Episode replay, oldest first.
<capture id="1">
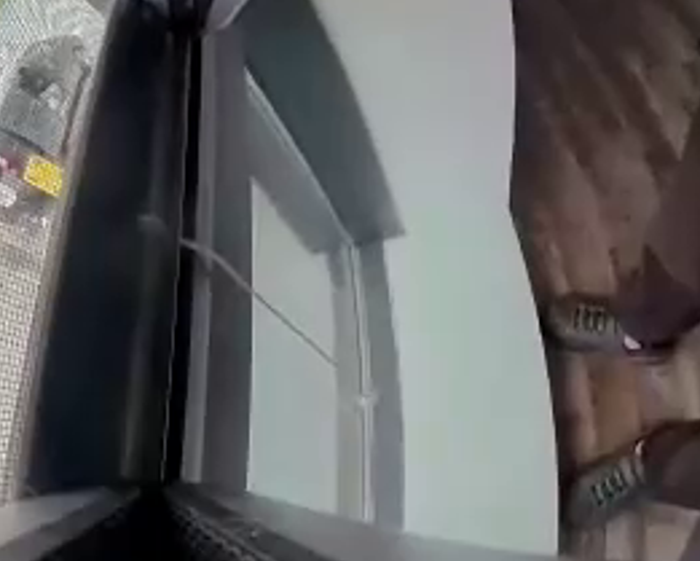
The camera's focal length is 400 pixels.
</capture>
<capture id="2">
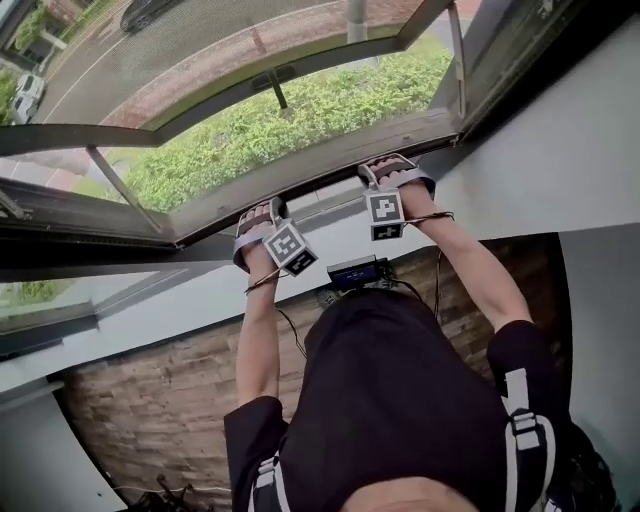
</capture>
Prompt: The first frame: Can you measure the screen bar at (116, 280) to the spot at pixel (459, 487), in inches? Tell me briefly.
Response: Straight line: 36.2 inches.

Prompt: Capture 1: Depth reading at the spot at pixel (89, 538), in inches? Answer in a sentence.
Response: I'd say 2.0 inches.

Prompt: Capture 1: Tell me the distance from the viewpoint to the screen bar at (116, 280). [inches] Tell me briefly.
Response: 4.0 inches or so.

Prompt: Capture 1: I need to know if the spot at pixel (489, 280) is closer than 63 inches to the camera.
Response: yes

